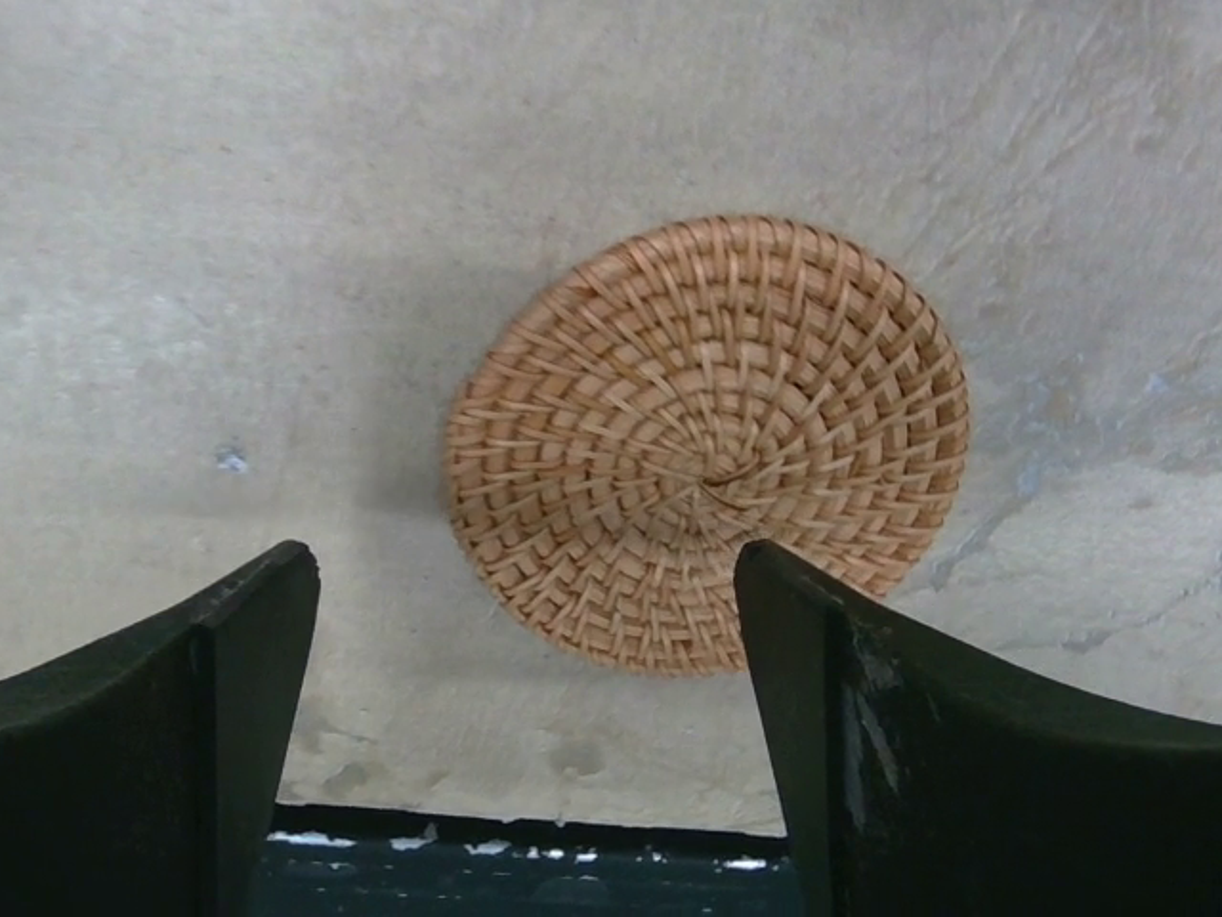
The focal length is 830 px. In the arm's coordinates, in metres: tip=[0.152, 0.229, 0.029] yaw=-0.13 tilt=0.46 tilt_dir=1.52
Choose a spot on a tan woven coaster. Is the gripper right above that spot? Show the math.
Tan woven coaster: pixel (713, 402)
Spot straight below the gripper: (530, 510)
Gap right in the image ≈ 0.034 m
Gap up in the image ≈ 0.023 m
Image right, in the arm's axes = (cos(yaw), sin(yaw)) = (cos(-0.13), sin(-0.13)) = (0.992, -0.130)
Image up, in the arm's axes = (-sin(yaw), cos(yaw)) = (0.130, 0.992)
Move = gap right · image right + gap up · image up = 0.034 · (0.992, -0.130) + 0.023 · (0.130, 0.992) = (0.037, 0.018) m
Goal = tip + move = (0.152, 0.229) + (0.037, 0.018) = (0.189, 0.247) m
Distance to move = √(0.037² + 0.018²) = 0.041 m
Lined up (within 0.02 m)? 0.041 ≥ 0.02, so no
